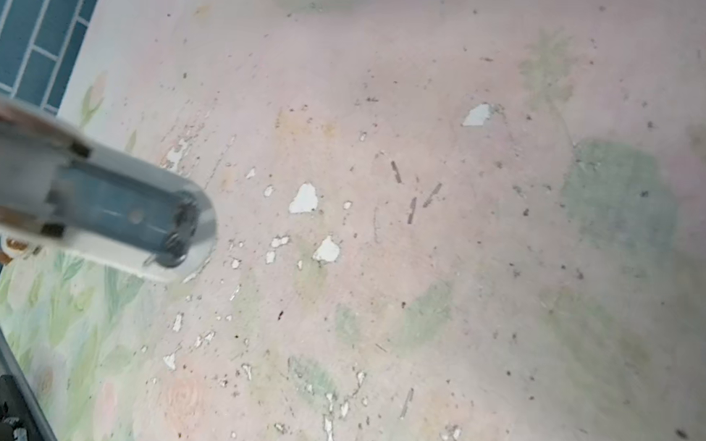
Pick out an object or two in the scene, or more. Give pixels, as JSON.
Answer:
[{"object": "stapler", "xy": [24, 169]}]

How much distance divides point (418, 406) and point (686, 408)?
86 millimetres

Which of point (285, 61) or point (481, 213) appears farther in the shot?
point (285, 61)

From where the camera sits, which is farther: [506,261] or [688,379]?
[506,261]

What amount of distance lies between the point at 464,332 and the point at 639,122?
9.4cm

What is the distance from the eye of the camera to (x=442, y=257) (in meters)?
0.227

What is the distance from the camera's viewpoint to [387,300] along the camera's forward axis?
0.775ft

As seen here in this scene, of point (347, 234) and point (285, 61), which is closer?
point (347, 234)

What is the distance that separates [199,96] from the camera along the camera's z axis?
0.377 meters

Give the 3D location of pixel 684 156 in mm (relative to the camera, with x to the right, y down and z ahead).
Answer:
(106, -20, 189)

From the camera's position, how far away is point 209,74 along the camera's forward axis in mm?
376

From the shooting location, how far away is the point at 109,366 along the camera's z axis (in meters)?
0.356

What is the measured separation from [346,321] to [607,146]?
0.415 ft

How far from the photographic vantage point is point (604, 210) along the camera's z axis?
0.198 meters

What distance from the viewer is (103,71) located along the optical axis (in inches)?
20.39

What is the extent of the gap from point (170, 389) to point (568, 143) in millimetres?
260

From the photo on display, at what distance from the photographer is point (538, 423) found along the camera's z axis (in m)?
0.191

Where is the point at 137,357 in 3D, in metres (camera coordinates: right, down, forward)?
(-0.160, 0.096, 0.338)
